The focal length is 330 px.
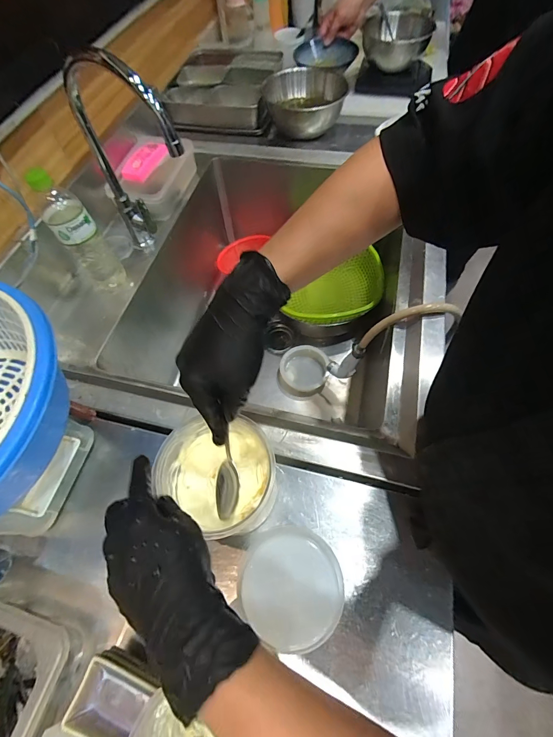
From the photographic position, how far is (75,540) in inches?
17.21

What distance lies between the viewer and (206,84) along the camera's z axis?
3.080 ft

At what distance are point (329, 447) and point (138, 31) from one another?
1.09m

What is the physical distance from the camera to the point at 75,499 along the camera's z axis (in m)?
0.47

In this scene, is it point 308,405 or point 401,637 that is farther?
point 308,405

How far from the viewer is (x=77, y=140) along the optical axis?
0.65m

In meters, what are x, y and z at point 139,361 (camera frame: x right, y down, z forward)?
(-0.307, -0.016, 0.731)

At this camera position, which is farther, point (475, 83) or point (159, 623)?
point (475, 83)

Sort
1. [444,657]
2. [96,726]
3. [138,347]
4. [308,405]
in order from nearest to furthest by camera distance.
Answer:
[96,726] → [444,657] → [138,347] → [308,405]

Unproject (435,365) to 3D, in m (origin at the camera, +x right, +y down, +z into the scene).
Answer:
(0.267, -0.005, 0.549)

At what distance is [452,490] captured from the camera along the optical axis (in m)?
0.28

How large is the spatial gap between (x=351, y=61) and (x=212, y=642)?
123.4cm

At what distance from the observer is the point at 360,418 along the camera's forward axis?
837 millimetres

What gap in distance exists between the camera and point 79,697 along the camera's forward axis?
1.060 ft

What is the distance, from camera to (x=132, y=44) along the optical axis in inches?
32.73

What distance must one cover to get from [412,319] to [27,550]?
0.67 metres

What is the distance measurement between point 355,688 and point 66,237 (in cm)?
73.9

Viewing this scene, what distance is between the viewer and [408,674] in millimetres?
358

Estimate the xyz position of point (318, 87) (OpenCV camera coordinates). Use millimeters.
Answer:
(107, -722, 841)

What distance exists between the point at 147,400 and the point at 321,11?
140.2 cm

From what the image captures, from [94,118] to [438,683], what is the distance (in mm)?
1171

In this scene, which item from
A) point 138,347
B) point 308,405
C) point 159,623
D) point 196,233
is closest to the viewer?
point 159,623

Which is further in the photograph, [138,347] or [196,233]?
[196,233]
